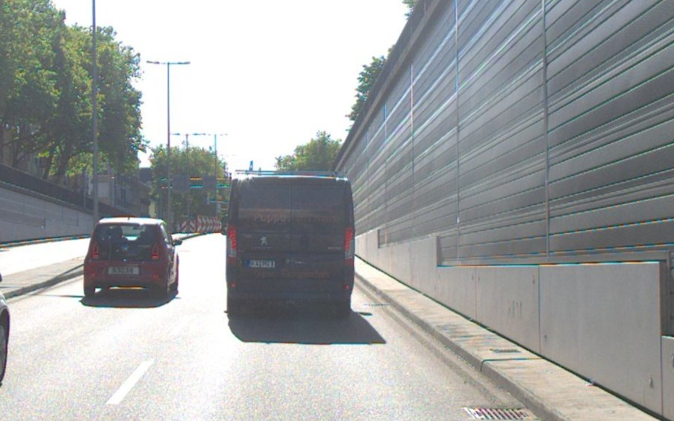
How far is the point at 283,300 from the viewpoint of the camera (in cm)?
1803

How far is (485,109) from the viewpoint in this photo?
53.5 feet

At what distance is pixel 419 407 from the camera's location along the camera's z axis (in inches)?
399

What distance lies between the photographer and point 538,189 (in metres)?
13.0

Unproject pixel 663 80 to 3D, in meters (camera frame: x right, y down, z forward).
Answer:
(2.38, -0.90, 8.78)

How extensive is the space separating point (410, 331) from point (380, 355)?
3181 mm

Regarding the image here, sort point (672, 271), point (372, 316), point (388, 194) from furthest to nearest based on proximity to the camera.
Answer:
point (388, 194), point (372, 316), point (672, 271)

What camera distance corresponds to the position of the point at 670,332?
8.57 m

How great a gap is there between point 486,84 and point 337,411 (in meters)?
7.51

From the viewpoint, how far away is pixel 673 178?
28.1ft

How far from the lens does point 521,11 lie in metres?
13.9

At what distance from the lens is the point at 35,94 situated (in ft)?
259

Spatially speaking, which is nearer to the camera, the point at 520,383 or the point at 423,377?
the point at 520,383

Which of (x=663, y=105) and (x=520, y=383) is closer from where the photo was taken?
(x=663, y=105)

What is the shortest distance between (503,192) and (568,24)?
3.77m

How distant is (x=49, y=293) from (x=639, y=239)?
652 inches

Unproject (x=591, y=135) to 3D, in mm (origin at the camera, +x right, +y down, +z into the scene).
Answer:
(2284, -641, 10765)

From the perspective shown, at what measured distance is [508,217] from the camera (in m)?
14.7

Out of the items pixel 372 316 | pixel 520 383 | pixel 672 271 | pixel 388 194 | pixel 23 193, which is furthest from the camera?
pixel 23 193

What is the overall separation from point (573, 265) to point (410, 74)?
1440cm

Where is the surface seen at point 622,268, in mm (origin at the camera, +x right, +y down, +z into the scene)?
(2298, 444, 9690)

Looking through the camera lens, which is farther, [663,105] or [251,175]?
[251,175]

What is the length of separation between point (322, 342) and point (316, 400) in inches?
202
